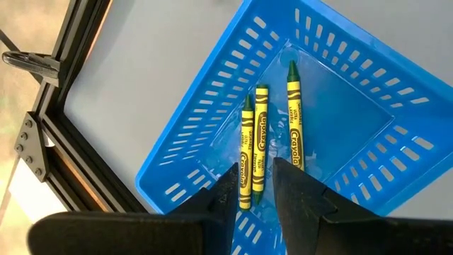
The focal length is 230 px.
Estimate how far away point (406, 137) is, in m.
0.118
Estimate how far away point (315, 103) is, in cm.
15.5
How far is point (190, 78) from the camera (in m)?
0.191
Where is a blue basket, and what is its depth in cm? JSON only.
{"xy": [378, 103], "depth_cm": 14.0}
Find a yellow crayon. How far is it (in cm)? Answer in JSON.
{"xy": [248, 110], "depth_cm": 16.7}
